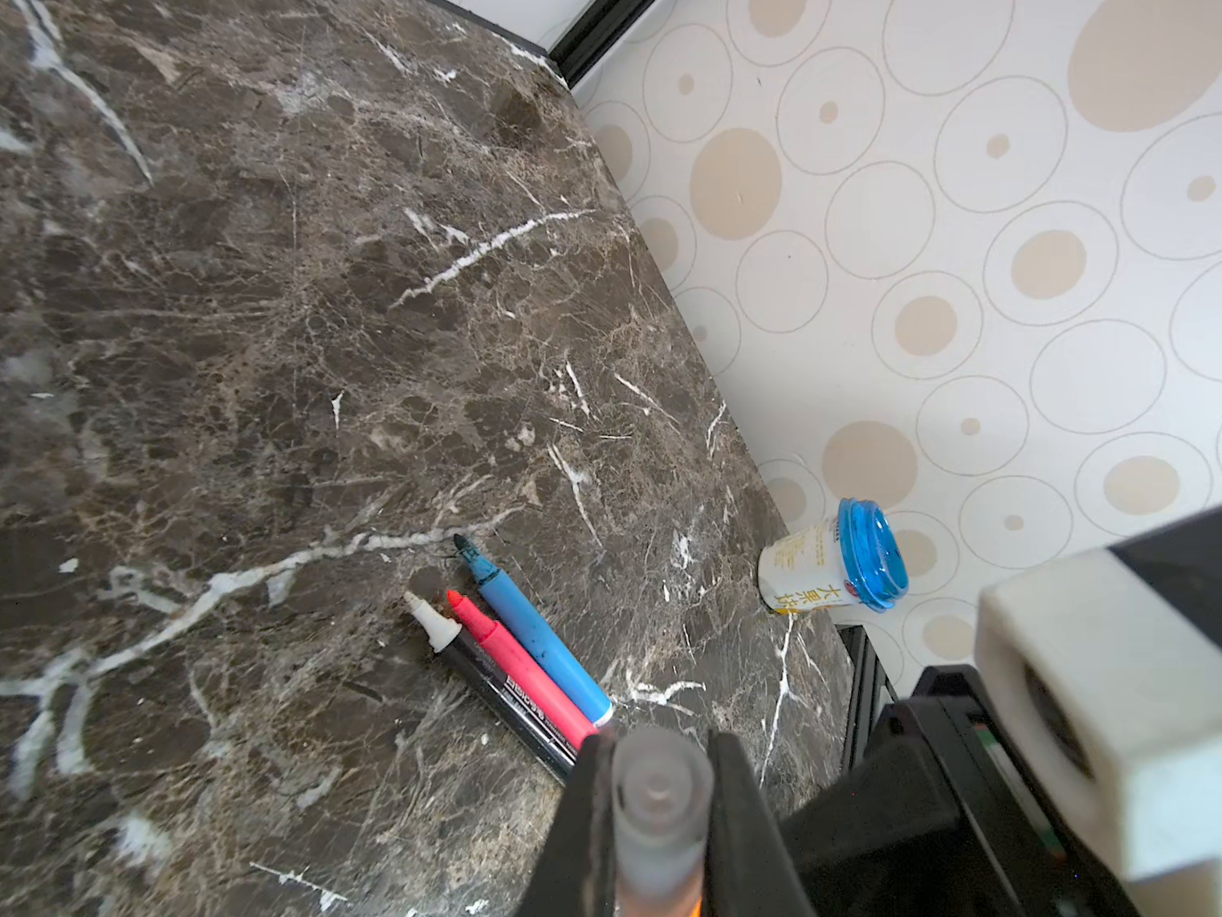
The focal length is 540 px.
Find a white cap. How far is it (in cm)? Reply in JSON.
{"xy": [442, 627], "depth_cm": 23.3}
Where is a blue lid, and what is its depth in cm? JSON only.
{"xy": [870, 553], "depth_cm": 44.7}
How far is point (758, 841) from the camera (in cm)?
6.4
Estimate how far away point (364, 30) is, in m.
0.345
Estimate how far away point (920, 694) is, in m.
0.155
